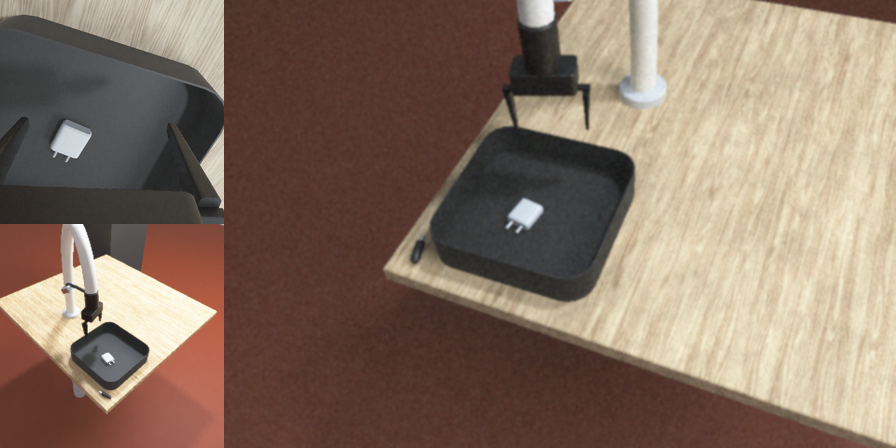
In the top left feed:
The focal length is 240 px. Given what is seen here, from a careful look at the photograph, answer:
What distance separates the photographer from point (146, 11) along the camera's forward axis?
0.250m

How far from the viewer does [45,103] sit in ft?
0.997

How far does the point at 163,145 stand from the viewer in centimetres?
34.3

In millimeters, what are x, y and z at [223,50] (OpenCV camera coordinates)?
(130, -72, 273)

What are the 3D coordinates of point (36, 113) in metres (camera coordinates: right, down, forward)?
(-0.099, 0.002, 0.311)

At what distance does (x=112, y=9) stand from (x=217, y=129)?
0.574 feet

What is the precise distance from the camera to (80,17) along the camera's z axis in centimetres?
25.2

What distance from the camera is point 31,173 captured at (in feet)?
1.208

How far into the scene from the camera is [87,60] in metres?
0.274

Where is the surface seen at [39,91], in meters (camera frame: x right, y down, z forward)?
(-0.090, -0.025, 0.295)

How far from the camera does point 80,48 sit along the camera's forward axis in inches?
8.23

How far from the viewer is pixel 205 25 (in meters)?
0.258

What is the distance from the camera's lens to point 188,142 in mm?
321
